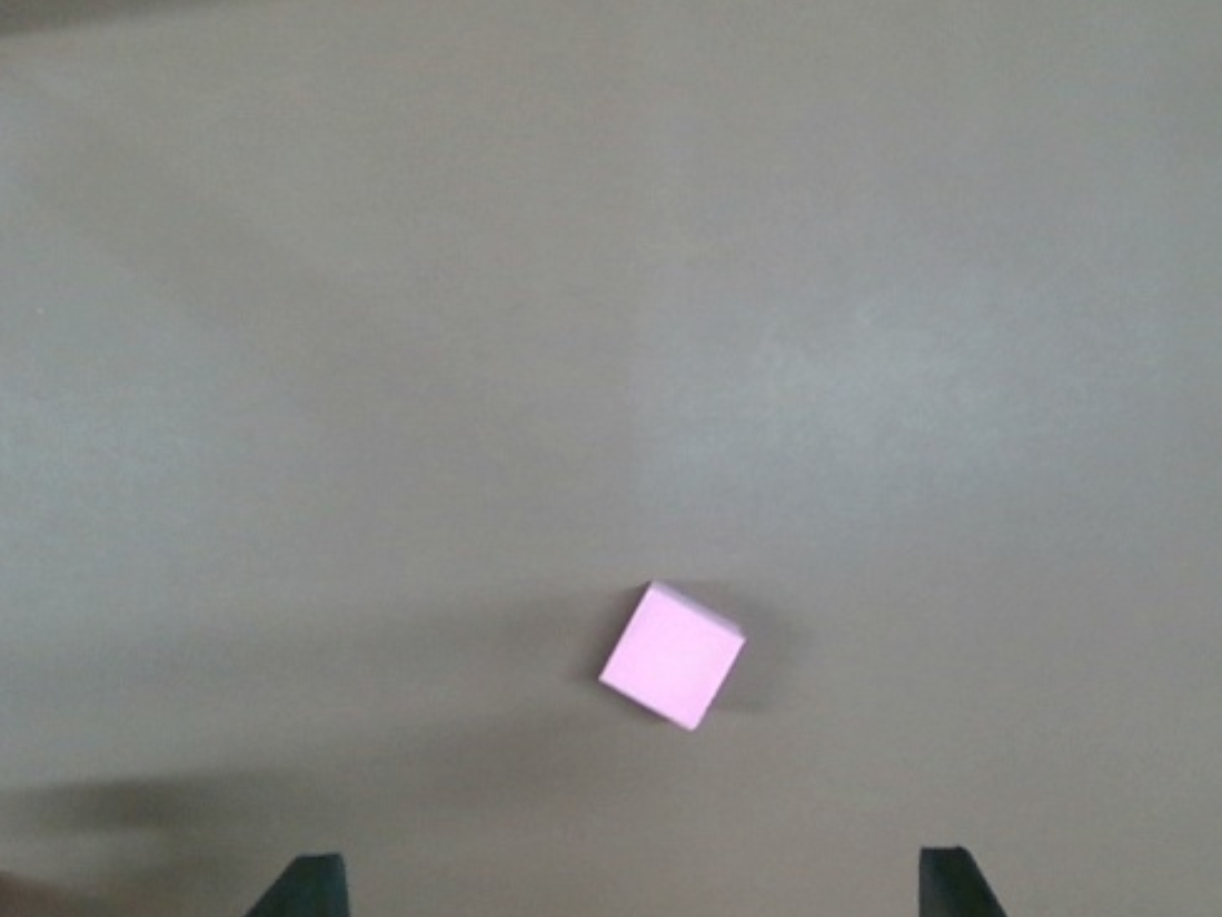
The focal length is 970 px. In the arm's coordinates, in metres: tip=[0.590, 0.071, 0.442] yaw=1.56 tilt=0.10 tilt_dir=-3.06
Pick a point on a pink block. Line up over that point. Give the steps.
Pink block: pixel (672, 652)
Spot straight below the gripper: (684, 606)
Gap right in the image ≈ -0.007 m
Gap up in the image ≈ -0.026 m
Image right, in the arm's axes = (cos(yaw), sin(yaw)) = (cos(1.56), sin(1.56)) = (0.011, 1.000)
Image up, in the arm's axes = (-sin(yaw), cos(yaw)) = (-1.000, 0.011)
Move = gap right · image right + gap up · image up = -0.007 · (0.011, 1.000) + (-0.026) · (-1.000, 0.011) = (0.026, -0.007) m
New position = tip + move = (0.590, 0.071) + (0.026, -0.007) = (0.616, 0.064) m
Length of the move = √(0.026² + (-0.007)²) = 0.027 m
Already lined up (within 0.02 m)? 0.027 ≥ 0.02, so no
